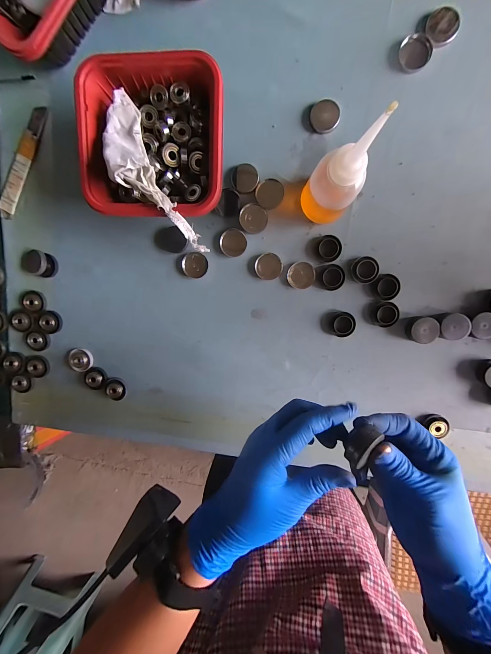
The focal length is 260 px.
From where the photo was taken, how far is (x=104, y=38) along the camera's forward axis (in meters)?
0.315

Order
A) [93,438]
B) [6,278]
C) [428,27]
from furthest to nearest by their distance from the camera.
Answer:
1. [93,438]
2. [6,278]
3. [428,27]

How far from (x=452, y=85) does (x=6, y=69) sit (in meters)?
0.527

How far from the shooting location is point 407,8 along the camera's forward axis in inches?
11.09

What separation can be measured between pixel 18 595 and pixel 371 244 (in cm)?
208.7

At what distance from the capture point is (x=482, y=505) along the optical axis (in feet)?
1.927

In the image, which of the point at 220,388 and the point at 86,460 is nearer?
the point at 220,388

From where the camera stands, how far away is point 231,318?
35.3cm

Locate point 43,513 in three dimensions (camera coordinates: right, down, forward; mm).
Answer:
(-1069, 987, 1370)

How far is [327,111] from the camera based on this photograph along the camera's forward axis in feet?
0.986

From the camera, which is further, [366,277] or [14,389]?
[14,389]

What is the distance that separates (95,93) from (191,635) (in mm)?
757

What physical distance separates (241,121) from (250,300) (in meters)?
0.214

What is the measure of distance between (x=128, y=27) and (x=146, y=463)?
4.481ft

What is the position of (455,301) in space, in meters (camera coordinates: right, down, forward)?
(0.263, -0.032, 0.324)

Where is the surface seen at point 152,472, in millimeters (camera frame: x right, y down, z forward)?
(-426, 671, 1192)

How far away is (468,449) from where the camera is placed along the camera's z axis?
1.154ft

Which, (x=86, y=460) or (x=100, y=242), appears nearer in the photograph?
(x=100, y=242)

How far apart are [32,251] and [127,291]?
0.134 metres

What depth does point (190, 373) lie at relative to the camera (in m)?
0.372

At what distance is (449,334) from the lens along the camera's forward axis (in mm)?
315

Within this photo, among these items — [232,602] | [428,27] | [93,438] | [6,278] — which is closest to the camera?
[428,27]

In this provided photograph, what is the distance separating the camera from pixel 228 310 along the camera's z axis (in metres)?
0.351
